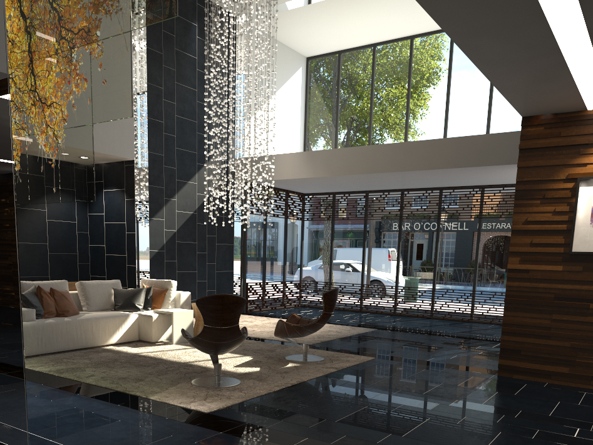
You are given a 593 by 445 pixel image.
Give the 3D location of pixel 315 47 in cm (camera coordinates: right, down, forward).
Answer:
(42, -383, 1348)

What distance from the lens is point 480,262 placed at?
11.4m

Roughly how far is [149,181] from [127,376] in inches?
200

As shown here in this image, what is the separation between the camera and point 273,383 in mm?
5236

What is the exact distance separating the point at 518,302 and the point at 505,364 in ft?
2.34

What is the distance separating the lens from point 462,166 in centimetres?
944

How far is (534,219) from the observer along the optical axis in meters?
5.95

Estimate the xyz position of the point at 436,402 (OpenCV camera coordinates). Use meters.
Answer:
(1.28, 1.61, 4.73)

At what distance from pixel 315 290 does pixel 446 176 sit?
4.52 meters

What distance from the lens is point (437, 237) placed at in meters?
11.9

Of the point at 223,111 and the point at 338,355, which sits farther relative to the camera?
the point at 223,111

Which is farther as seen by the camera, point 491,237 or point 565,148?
point 491,237

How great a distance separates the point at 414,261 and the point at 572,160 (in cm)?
651

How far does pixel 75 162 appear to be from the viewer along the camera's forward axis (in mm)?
4460

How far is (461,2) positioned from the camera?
142 inches

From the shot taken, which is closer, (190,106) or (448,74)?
(190,106)

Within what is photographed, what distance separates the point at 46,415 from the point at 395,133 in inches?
402

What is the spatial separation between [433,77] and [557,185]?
22.8ft

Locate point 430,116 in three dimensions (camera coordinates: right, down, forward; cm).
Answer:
(283, -215, 1228)

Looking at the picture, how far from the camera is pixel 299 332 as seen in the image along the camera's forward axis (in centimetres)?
644

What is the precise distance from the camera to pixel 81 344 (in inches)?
263

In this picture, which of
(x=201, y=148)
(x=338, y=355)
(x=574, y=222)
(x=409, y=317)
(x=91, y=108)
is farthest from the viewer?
(x=409, y=317)

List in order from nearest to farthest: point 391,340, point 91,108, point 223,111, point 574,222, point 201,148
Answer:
point 91,108 < point 574,222 < point 391,340 < point 223,111 < point 201,148
